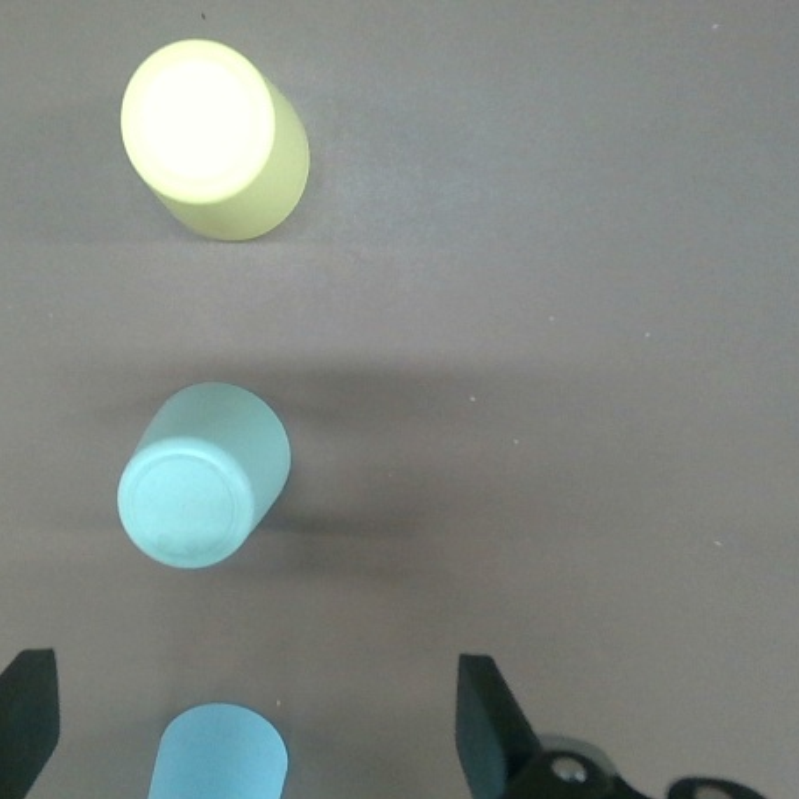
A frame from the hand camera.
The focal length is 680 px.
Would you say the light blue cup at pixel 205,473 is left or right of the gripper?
Left.

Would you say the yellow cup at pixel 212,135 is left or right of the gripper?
Left.

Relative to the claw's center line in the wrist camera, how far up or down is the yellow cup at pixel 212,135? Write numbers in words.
Up by fifteen centimetres.

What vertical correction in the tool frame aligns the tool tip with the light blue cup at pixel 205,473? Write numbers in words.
Up by three centimetres.

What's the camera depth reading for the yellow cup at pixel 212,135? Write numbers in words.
Twenty-four centimetres.

